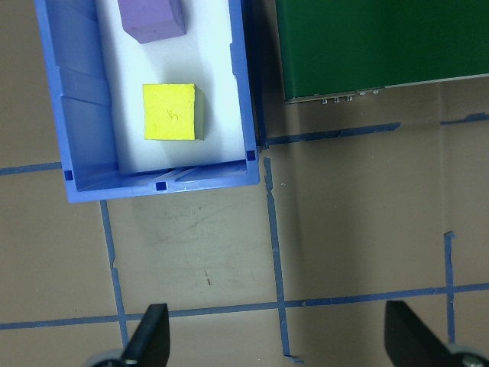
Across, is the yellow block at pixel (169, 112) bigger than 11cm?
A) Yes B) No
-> B
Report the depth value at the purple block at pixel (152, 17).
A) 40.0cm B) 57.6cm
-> A
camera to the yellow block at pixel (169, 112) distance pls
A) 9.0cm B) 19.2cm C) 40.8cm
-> C
